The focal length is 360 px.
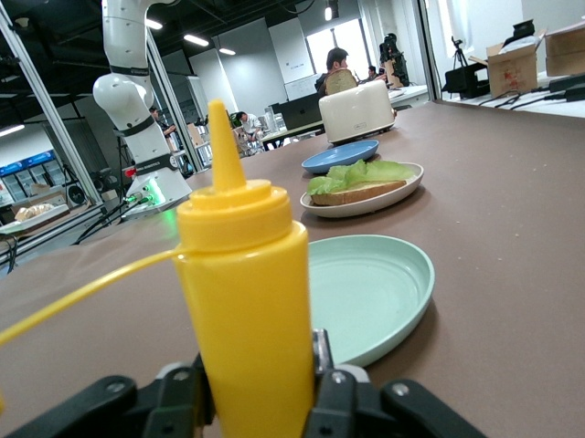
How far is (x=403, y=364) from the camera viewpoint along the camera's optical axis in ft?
0.73

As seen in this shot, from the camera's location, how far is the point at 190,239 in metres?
0.10

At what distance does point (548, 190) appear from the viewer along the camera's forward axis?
1.290 feet

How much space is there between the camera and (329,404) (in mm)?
99

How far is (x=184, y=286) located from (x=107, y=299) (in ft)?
1.50

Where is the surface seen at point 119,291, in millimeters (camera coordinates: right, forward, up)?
(-253, 507, -102)

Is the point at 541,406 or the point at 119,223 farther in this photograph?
the point at 119,223

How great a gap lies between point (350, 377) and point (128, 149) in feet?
3.73

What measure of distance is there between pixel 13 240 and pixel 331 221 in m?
1.60

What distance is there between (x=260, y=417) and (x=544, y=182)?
1.457 ft

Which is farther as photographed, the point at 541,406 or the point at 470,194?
the point at 470,194

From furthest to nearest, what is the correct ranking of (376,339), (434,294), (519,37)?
1. (519,37)
2. (434,294)
3. (376,339)

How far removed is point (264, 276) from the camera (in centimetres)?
9.7

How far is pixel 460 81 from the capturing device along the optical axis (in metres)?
1.36

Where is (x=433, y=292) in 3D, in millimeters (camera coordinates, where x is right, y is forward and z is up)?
(112, 284, -58)

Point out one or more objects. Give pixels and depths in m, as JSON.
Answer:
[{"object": "yellow bottle", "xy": [248, 302], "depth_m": 0.098}]

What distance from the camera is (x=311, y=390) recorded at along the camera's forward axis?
0.12m

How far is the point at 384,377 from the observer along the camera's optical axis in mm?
219
